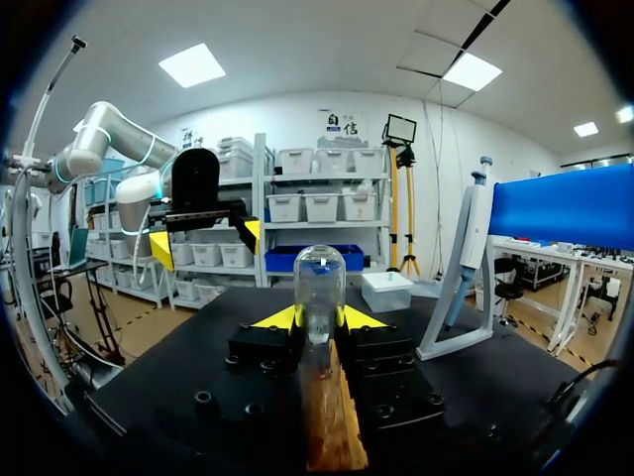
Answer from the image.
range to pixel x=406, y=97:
2.2 m
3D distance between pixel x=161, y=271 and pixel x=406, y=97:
4.0 m
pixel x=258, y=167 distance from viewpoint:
1.8 m
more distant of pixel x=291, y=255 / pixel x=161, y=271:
pixel x=161, y=271
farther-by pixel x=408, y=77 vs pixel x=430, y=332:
1.5 m
